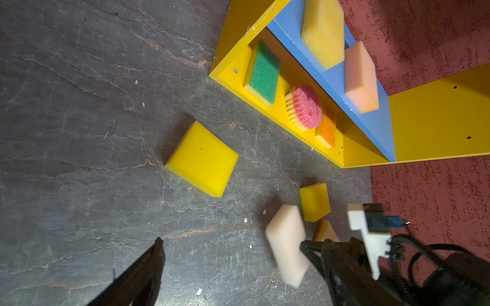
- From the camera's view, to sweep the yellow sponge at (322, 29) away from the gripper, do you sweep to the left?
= no
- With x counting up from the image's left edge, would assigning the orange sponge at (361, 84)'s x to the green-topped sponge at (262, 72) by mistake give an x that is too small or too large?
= too large
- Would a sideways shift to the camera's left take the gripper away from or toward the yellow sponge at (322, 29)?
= away from
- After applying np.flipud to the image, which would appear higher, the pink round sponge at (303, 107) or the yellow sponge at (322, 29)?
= the pink round sponge
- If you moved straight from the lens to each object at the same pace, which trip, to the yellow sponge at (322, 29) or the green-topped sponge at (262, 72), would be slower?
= the green-topped sponge
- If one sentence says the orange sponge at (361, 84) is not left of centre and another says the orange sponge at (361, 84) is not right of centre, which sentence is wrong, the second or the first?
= the second
